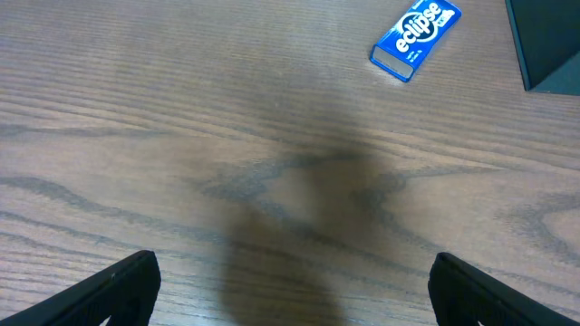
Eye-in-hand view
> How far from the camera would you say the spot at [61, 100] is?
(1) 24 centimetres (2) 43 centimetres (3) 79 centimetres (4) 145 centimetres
1
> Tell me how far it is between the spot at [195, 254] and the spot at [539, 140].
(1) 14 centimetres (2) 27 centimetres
2
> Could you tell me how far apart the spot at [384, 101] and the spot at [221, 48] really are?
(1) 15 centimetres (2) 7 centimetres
1
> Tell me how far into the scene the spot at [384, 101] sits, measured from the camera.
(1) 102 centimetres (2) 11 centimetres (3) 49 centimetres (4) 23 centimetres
4
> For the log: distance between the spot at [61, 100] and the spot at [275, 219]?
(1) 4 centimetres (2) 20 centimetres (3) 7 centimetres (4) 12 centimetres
2
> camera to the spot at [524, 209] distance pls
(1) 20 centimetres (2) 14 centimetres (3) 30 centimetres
1
